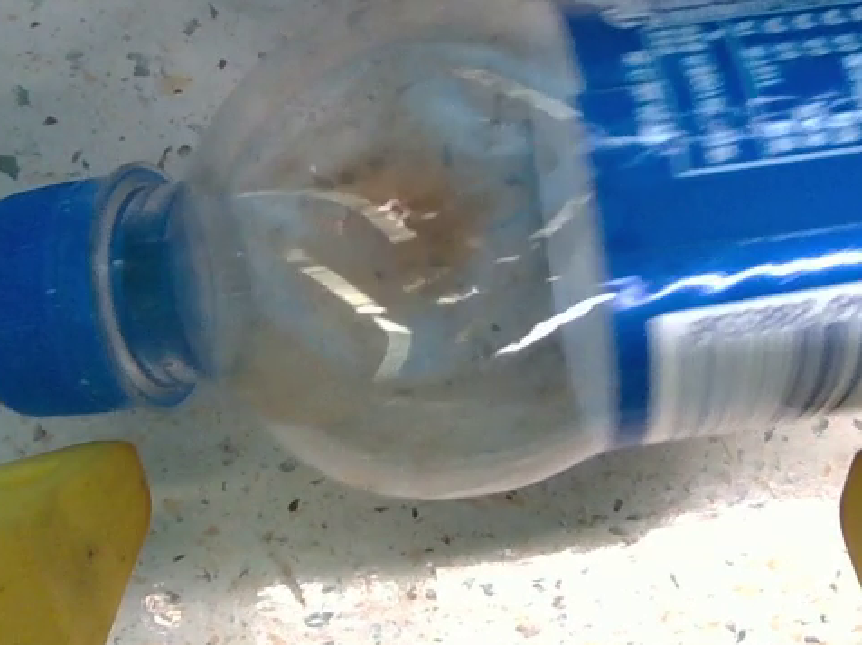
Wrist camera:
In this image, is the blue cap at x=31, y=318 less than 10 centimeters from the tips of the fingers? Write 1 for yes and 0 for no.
1
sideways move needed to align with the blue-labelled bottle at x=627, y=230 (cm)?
1.2 centimeters right
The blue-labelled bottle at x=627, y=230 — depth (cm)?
6.4 centimeters
